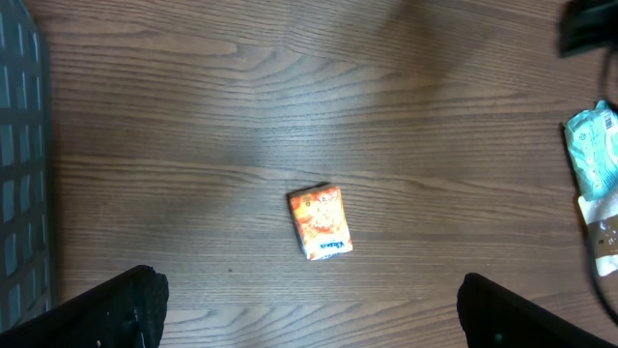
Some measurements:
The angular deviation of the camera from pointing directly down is 16 deg.
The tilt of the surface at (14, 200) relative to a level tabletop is 79 deg.
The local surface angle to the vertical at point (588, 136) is 84 deg.
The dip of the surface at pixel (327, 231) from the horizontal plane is 8 deg.
